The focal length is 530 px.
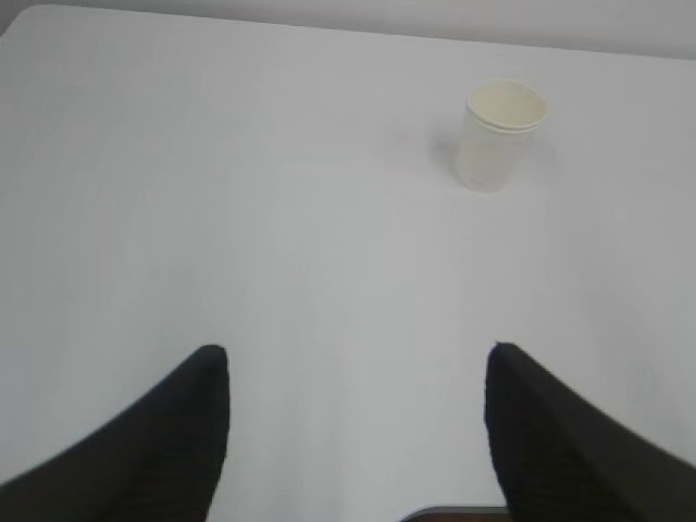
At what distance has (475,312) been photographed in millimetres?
431

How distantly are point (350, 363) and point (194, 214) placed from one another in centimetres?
19.4

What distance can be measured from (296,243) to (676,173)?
1.351ft

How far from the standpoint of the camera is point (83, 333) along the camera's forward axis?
38.8cm

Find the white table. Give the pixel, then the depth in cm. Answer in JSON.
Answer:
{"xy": [219, 218], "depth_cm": 47.0}

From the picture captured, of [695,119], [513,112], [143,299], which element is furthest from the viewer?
[695,119]

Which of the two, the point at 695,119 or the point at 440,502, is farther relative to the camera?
the point at 695,119

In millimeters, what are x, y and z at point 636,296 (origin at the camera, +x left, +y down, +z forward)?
(-245, 45, 458)

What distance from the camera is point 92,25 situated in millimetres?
644

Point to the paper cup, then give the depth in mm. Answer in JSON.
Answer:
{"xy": [500, 133], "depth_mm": 459}

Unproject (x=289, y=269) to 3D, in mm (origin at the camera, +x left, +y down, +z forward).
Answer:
(48, 21, 441)

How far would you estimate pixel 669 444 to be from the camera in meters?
0.38

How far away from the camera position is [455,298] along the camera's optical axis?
1.440 feet

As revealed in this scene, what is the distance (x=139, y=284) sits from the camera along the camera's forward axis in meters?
0.42

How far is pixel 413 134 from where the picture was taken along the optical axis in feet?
1.87

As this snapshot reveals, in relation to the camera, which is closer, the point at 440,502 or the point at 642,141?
the point at 440,502

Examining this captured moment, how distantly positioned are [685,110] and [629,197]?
199 mm

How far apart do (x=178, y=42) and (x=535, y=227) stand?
0.46 metres

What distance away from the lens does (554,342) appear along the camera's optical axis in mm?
421
